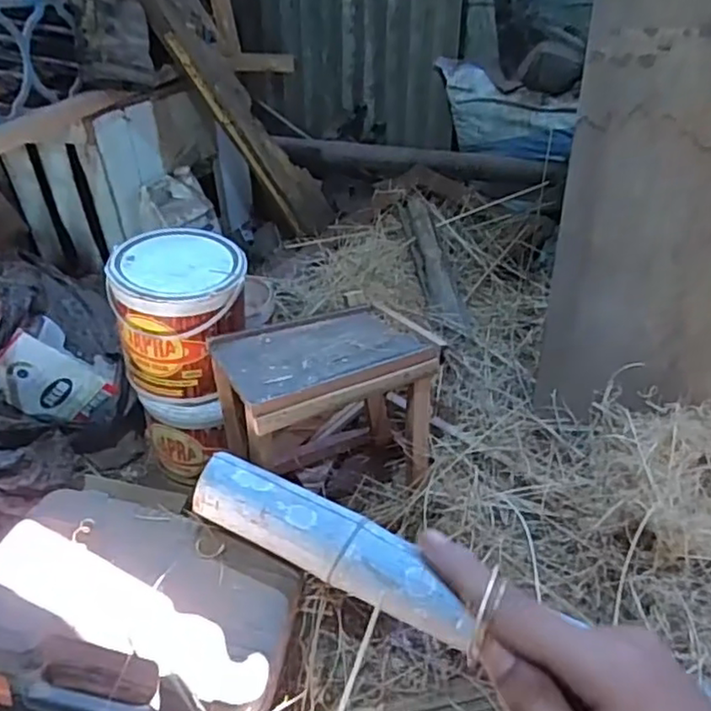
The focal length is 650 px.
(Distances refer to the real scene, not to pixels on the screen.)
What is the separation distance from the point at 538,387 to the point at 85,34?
0.965 m

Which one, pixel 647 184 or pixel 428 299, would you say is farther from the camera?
pixel 428 299

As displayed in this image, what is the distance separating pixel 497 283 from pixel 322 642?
762 millimetres

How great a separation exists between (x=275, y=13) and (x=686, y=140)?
154.6 centimetres

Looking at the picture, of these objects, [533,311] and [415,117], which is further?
[415,117]

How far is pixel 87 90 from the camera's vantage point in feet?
3.818

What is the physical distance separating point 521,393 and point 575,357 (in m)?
0.110

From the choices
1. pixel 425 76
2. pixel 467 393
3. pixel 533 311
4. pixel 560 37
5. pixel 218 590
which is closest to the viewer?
pixel 218 590

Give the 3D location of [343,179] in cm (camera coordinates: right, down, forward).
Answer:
(-3.6, -51.3, 189.8)

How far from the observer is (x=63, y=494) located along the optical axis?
80.4 centimetres

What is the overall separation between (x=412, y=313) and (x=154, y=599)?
24.91 inches

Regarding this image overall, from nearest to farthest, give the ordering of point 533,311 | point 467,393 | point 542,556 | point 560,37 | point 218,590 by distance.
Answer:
point 218,590 < point 542,556 < point 467,393 < point 533,311 < point 560,37

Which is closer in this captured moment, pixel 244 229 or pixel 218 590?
pixel 218 590

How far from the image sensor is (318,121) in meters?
2.112

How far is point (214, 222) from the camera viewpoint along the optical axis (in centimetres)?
141.9

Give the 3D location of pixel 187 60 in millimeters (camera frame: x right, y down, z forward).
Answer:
(-339, -595, 1310)

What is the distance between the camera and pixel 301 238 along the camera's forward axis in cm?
142.6

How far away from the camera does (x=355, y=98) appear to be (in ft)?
6.606

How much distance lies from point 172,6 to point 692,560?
4.217ft

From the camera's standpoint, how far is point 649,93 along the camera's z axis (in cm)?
86.3

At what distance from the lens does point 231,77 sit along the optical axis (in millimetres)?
1451

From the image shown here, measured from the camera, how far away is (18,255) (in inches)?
47.28

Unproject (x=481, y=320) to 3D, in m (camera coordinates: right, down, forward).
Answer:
(0.226, -0.063, 1.169)
